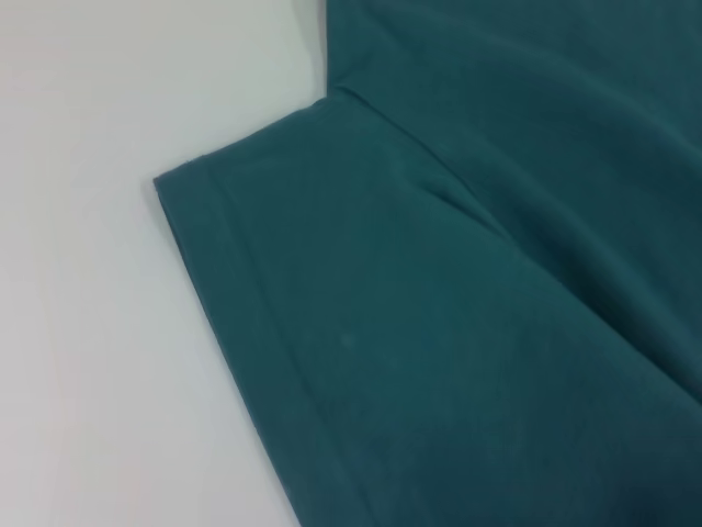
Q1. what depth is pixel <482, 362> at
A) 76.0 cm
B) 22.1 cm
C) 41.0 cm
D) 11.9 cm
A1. B

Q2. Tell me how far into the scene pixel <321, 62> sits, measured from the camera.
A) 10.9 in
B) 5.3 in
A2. A

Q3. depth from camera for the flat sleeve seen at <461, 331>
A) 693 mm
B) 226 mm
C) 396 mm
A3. B

